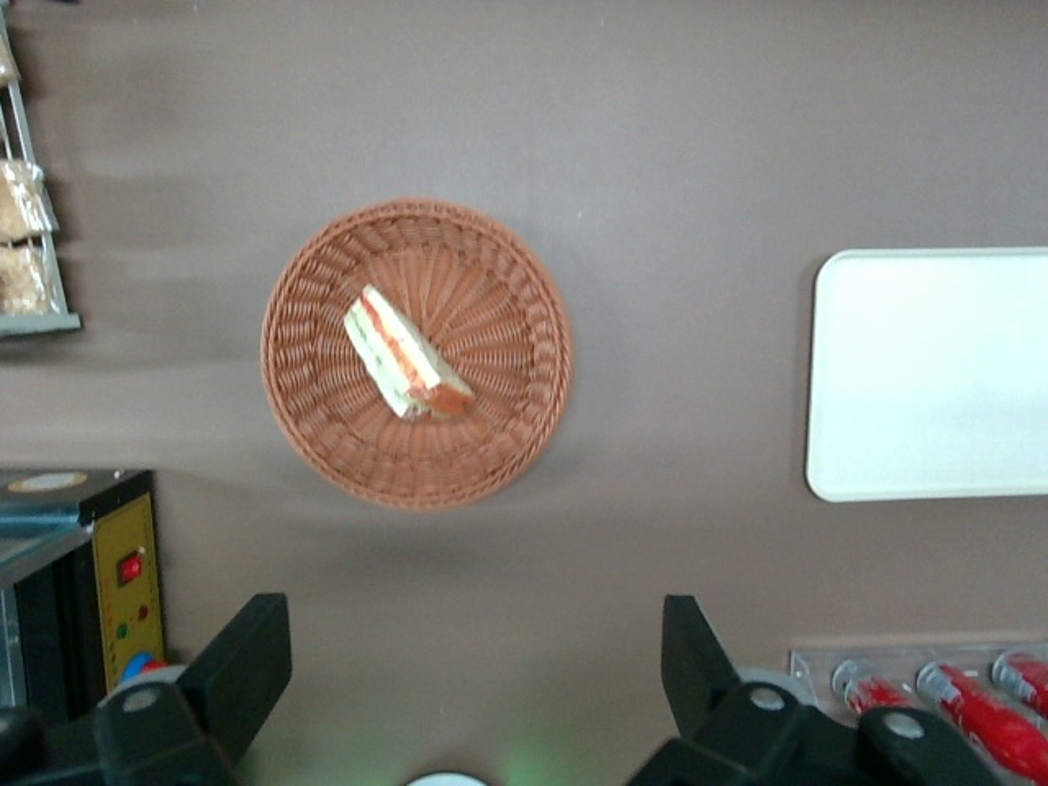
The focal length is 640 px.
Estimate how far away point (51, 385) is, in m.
0.638
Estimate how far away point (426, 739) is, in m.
0.713
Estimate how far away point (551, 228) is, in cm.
63.4
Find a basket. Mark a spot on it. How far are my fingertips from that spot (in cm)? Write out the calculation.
Where the fingertips would meet: pixel (481, 605), depth ≈ 16.3 cm
Basket: pixel (313, 411), depth ≈ 63.1 cm
Ahead = object depth − fingertip depth = 63.1 − 16.3 = 46.8 cm
Right of the fingertips ≈ -20.2 cm
Down from the fingertips ≈ -4.2 cm
Total distance = √(ahead² + right² + down²) = √(46.8² + (-20.2)² + (-4.2)²) = 51.1 cm
